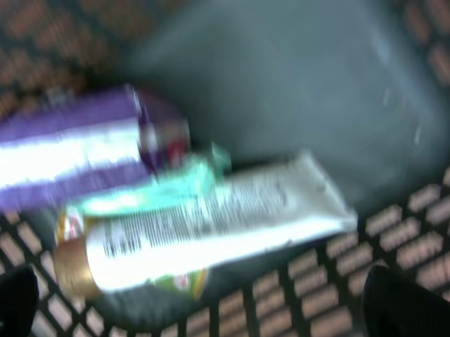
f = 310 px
is the barcode left of the gripper? (Y/N) Y
In this gripper-camera view, which is farther from the fingertips: the purple pack or the teal packet? teal packet
If the robot picked up the barcode, which way would it have to carry it in the image to reach the teal packet, down or up? up
